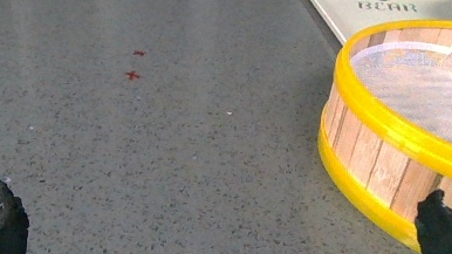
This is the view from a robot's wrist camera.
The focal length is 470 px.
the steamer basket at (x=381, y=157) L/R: right
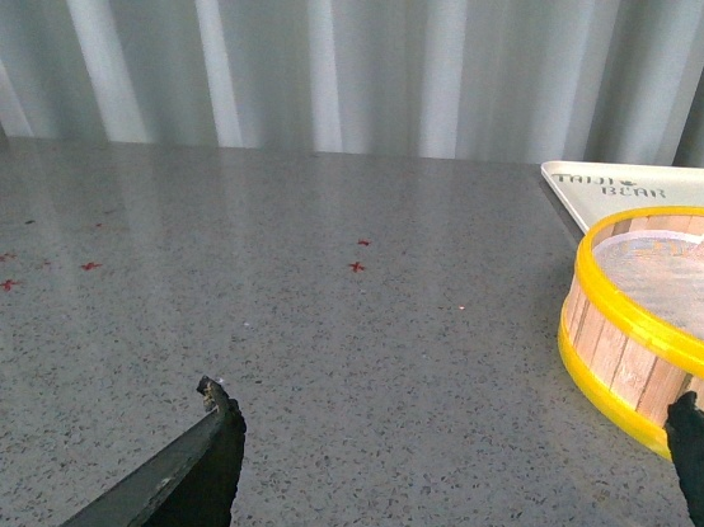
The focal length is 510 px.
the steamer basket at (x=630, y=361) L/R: right
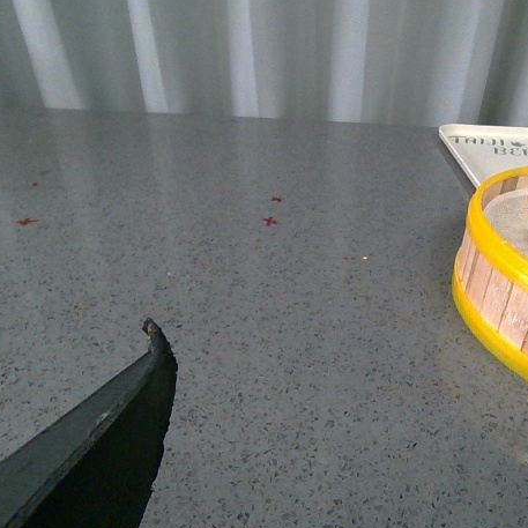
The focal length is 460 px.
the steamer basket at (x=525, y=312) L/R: right
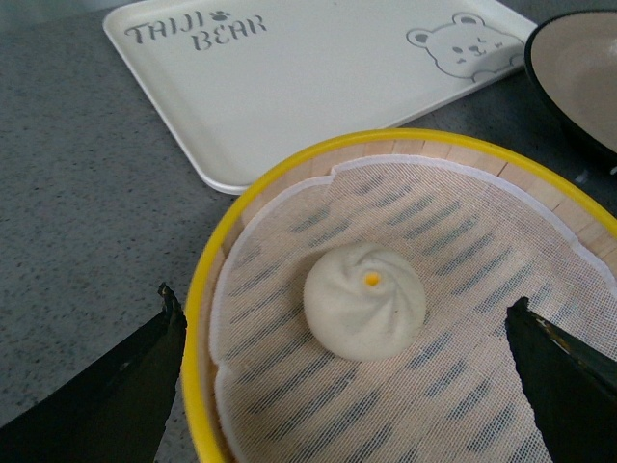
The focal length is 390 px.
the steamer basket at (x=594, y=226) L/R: right
